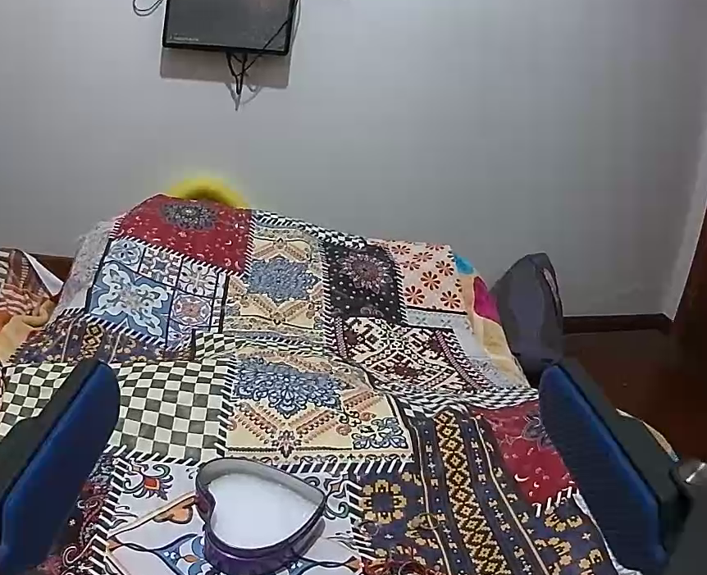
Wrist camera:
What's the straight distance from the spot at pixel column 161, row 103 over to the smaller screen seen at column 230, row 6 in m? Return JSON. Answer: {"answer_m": 0.39}
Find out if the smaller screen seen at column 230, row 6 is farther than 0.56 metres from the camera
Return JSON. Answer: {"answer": true}
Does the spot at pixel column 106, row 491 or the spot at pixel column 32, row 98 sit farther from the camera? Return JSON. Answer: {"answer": "spot at pixel column 32, row 98"}
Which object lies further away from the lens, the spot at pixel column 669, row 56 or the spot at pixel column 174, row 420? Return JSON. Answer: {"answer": "spot at pixel column 669, row 56"}
